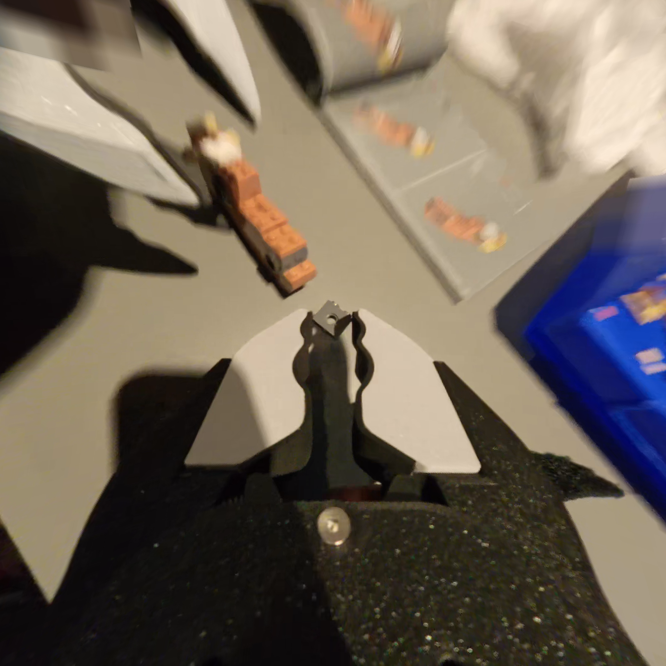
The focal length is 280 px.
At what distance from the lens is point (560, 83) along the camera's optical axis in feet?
0.864

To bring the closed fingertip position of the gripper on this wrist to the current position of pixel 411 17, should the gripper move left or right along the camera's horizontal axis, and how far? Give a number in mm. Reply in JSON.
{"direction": "right", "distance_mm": 58}

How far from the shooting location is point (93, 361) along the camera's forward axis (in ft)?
0.441

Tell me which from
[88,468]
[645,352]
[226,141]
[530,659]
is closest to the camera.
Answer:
[530,659]

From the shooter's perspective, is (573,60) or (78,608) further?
(573,60)

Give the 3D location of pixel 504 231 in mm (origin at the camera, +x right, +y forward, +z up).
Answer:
(139, 226, 82)

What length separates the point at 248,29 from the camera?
21.8cm

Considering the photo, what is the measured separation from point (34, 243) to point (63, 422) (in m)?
0.092

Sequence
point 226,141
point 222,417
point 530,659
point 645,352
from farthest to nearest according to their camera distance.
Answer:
1. point 645,352
2. point 226,141
3. point 222,417
4. point 530,659

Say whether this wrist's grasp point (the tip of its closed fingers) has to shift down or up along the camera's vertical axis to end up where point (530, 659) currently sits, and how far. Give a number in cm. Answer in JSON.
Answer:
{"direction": "down", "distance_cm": 5.3}

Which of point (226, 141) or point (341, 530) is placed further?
point (226, 141)

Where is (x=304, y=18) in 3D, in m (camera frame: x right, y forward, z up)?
(-0.019, 0.181, 0.204)

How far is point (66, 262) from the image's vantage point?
5.63 inches

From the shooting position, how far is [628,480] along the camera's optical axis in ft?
0.637

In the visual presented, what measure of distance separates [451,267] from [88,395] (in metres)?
0.224

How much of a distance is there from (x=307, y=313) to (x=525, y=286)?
0.635 ft

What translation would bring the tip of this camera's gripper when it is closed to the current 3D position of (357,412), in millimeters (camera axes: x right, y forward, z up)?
(7, -68, -31)

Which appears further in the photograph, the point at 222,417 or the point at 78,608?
the point at 222,417

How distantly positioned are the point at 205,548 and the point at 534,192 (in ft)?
1.094

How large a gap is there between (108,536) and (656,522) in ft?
1.018

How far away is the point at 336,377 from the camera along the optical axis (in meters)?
0.163

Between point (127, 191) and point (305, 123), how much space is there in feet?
0.434

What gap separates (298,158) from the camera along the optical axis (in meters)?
0.198

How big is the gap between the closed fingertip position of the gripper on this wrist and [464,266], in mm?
121

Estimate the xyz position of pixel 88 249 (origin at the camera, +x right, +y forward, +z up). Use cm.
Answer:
(-12.9, 14.7, 4.4)

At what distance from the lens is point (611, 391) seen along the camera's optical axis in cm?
16.6

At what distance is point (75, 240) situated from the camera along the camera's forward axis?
14.7 cm
